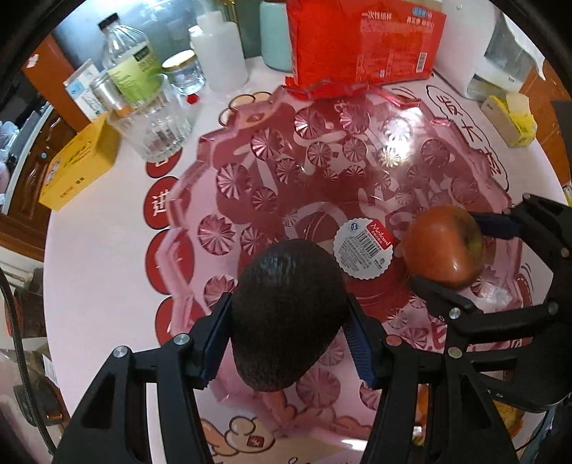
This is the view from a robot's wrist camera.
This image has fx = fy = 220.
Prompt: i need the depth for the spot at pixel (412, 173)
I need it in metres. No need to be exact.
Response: About 0.18 metres

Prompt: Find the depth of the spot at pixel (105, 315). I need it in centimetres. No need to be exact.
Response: About 18 centimetres

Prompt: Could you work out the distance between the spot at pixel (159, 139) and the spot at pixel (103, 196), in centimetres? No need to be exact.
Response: About 12 centimetres

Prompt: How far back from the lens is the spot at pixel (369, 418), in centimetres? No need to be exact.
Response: About 14 centimetres

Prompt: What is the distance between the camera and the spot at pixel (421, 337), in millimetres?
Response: About 154 millimetres

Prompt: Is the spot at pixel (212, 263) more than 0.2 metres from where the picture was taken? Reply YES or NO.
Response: NO

